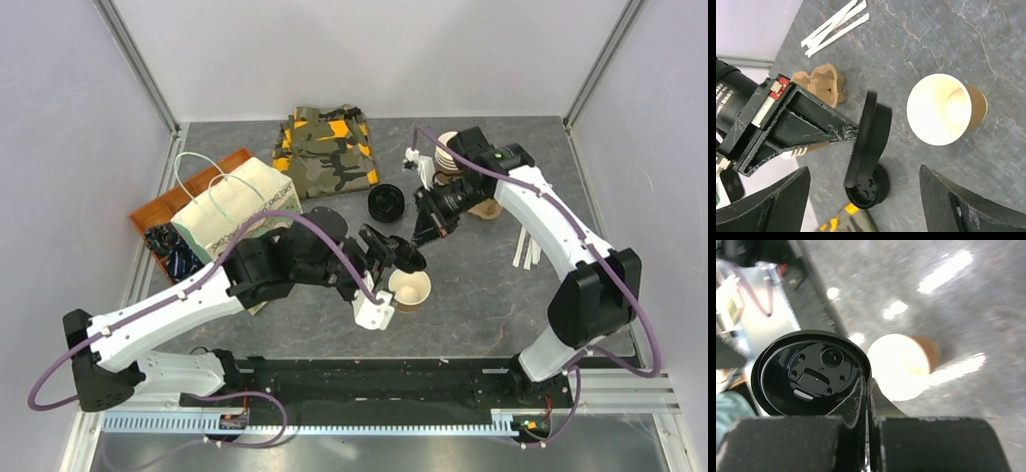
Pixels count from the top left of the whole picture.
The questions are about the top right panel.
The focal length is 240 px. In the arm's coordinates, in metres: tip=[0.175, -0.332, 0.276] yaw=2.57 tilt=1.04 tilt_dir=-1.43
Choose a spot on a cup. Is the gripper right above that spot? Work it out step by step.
Cup: at (872, 131)
Spot straight below the gripper: (1010, 132)
Gap right in the picture: about -0.019 m
Gap up in the picture: about 0.021 m
Picture right, in the arm's axes = (cos(yaw), sin(yaw)) = (cos(2.57), sin(2.57)) = (-0.841, 0.541)
Picture up, in the arm's axes = (-sin(yaw), cos(yaw)) = (-0.541, -0.841)
Move = gap right * picture right + gap up * picture up = -0.019 * (-0.841, 0.541) + 0.021 * (-0.541, -0.841) = (0.005, -0.028) m
New position = tip + move = (0.175, -0.332) + (0.005, -0.028) = (0.180, -0.360) m
Length of the move = sqrt(0.005^2 + (-0.028)^2) = 0.028 m
Lined up (within 0.02 m)? 0.028 >= 0.02, so no
